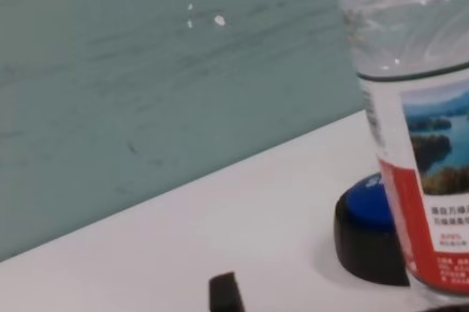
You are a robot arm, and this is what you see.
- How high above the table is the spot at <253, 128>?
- approx. 23 mm
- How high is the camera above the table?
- approx. 195 mm
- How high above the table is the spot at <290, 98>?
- approx. 35 mm
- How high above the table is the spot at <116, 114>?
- approx. 78 mm
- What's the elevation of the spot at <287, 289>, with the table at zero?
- approx. 0 mm
